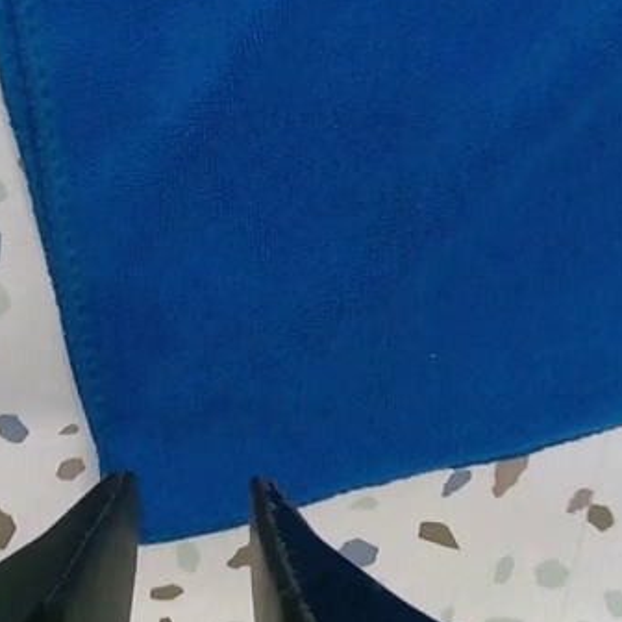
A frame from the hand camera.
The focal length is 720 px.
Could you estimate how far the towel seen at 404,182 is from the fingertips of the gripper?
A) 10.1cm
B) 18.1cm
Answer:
A)
